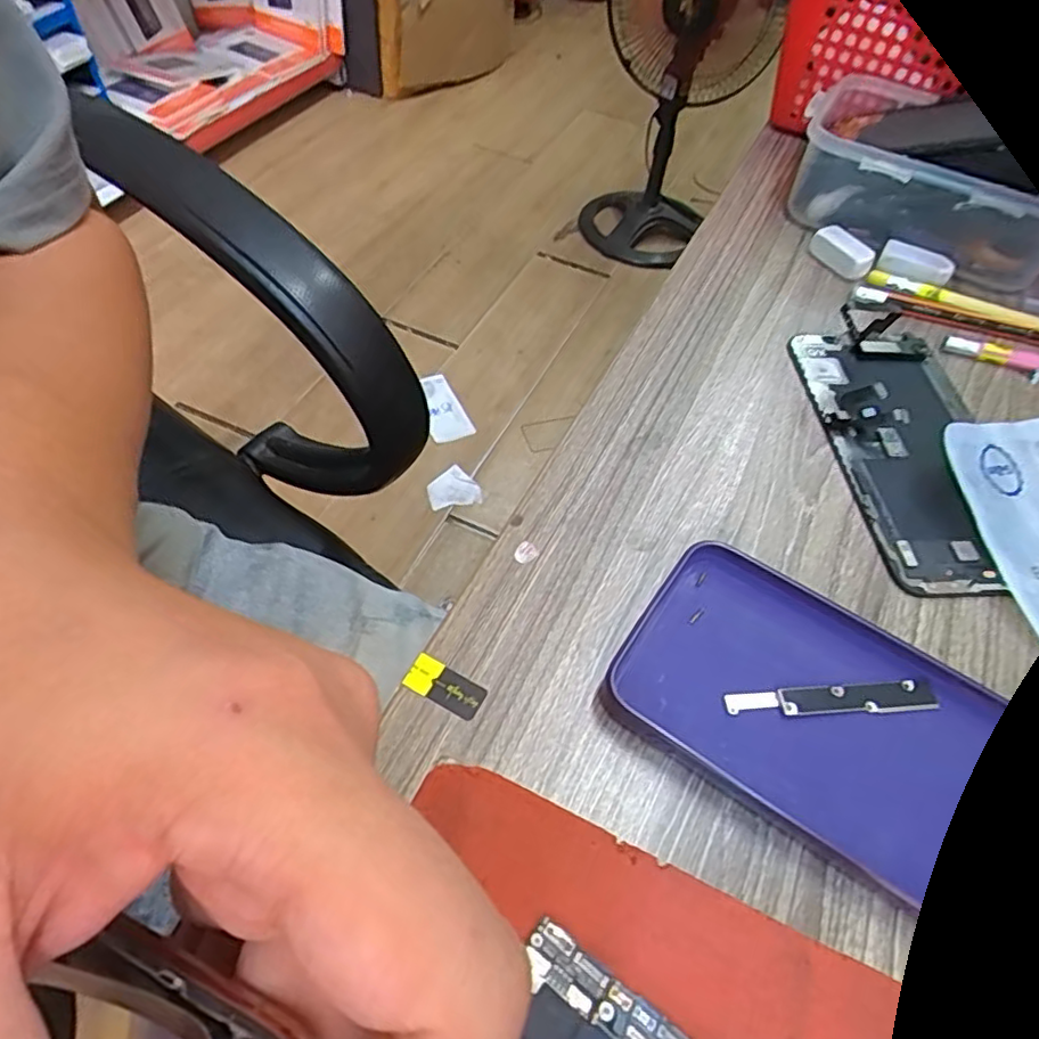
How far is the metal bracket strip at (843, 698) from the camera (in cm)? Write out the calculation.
Edges: (724, 708), (933, 693)
Actual span ≈ 6.3 cm
Apparent span = sqrt((933 - 724)^2 + (708 - 693)^2) = 210 px
Focal length ≈ 690 px
Distance from the camera = focal length * actual span / apparent span = 690 * 6.3 / 210 = 20.7 cm
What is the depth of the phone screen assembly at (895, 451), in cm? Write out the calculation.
Edges: (845, 303), (978, 596)
Actual span ≈ 12.7 cm
Apparent span = sqrt((978 - 845)^2 + (596 - 303)^2) = 322 px
Distance from the camera = focal length * actual span / apparent span = 690 * 12.7 / 322 = 27.2 cm
